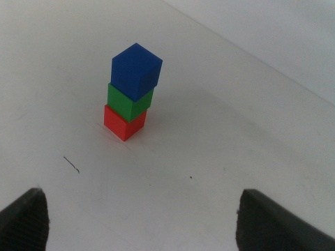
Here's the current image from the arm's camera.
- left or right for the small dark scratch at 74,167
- Left
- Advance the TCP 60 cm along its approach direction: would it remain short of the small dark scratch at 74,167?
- No
